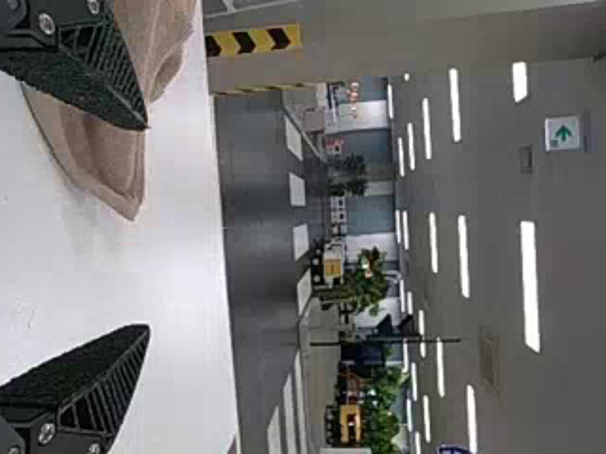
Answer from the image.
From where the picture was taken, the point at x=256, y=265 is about 4.36 m away.
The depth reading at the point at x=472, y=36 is 2.25 m.
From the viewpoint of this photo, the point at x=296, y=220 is 7.33 m away.
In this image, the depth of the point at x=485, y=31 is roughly 2.18 m.
